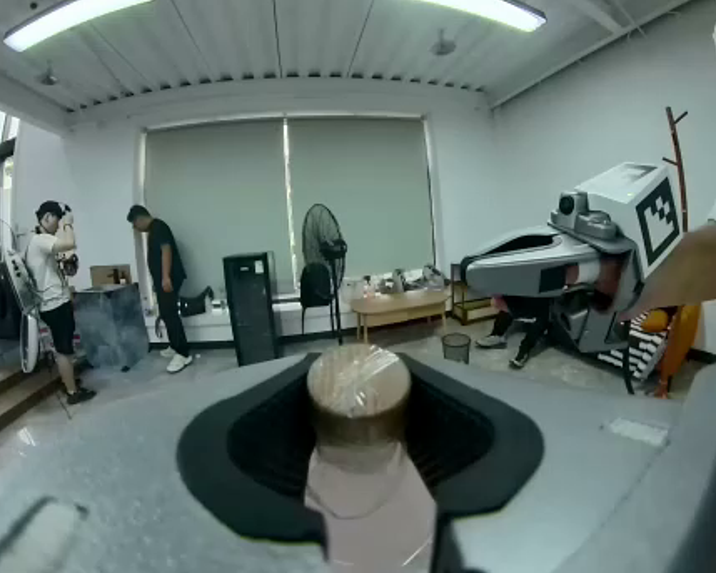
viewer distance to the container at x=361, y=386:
0.07 m
